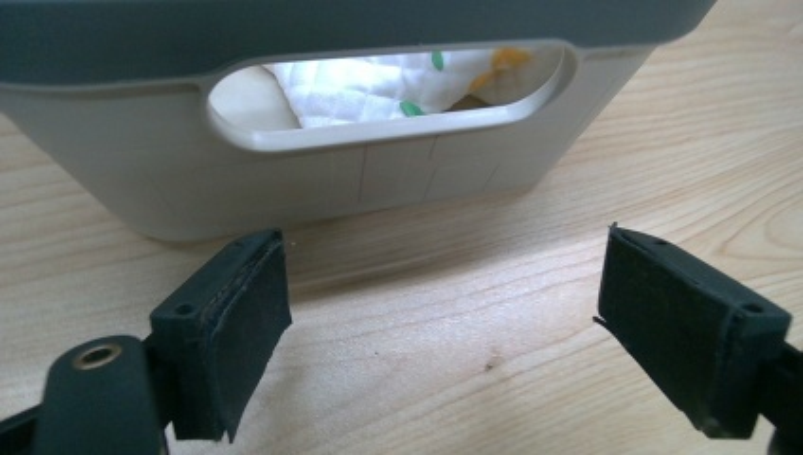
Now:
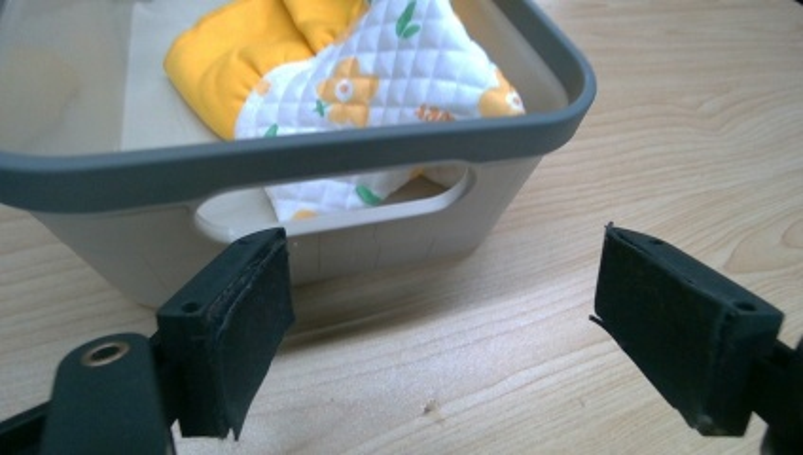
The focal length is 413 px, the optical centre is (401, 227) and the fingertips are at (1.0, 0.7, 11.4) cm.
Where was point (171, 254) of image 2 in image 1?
[178, 165]
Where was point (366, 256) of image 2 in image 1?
[416, 183]
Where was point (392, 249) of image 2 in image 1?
[448, 175]
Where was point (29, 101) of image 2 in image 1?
out of view
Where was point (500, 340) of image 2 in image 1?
[570, 288]
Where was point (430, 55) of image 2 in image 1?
out of view
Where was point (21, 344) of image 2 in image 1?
[10, 279]
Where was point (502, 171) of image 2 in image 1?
[606, 67]
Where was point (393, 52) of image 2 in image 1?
out of view
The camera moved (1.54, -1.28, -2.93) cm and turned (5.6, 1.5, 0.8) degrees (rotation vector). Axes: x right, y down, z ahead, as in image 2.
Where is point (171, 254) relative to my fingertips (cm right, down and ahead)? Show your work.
Same point in image 1: (178, 165)
Lens distortion: small
Corrected for the turn = (178, 165) rotated by (-5.6, -1.5, -0.8) degrees = (165, 208)
Disparity in y = 208 - 254 = -46 px
Pixels from centre = 208 - 227 = -19 px
Depth = (focal length * move down - pixels from centre * move ahead) / disparity = (413 * (-1.28) - (-19) * (-2.93)) / (-46) = (-528.64 - 55.67) / (-46) = -584.31 / (-46) = 12.7 cm
Right of the camera = (x - centre x) * depth / focal length = (171 - 401) * 12.7 / 413 = -7.1 cm
Down from the camera = (y - centre y) * depth / focal length = (254 - 227) * 12.7 / 413 = 0.8 cm
Offset = (right, down, depth) - fingertips = (-7.1, 0.8, 12.7) - (1.0, 0.7, 11.4) = (-8.1, 0.1, 1.3) cm
Is that point where the fingertips would close? no
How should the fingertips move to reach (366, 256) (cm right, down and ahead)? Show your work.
Same point in image 1: (416, 183)
Lens distortion: small
Corrected for the turn = (416, 183) rotated by (-5.6, -1.5, -0.8) degrees = (405, 223)
Disparity in x = 405 - 366 = 39 px
Pixels from centre = 405 - 401 = 4 px
Depth = (focal length * move right - pixels from centre * move ahead) / disparity = (413 * 1.54 - 4 * (-2.93)) / 39 = (636.02 - (-11.72)) / 39 = 647.74 / 39 = 16.6 cm
Right of the camera = (x - centre x) * depth / focal length = (366 - 401) * 16.6 / 413 = -1.4 cm
Down from the camera = (y - centre y) * depth / focal length = (256 - 227) * 16.6 / 413 = 1.2 cm
Offset = (right, down, depth) - fingertips = (-1.4, 1.2, 16.6) - (1.0, 0.7, 11.4) = (-2.4, 0.5, 5.2) cm
Is that point where the fingertips would close? no
